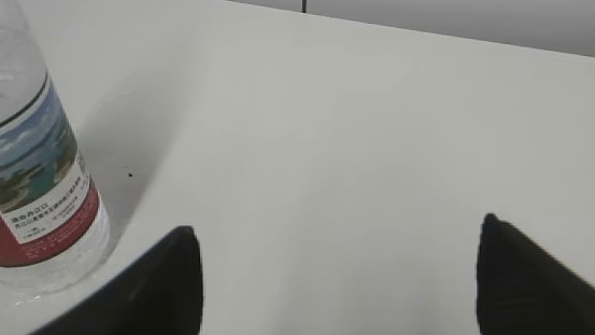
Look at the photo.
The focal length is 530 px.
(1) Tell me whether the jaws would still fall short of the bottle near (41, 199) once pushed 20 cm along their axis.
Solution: nope
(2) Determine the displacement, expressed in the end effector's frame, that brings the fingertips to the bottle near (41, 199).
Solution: left: 12.5 cm, then down: 4.1 cm, then forward: 10.0 cm
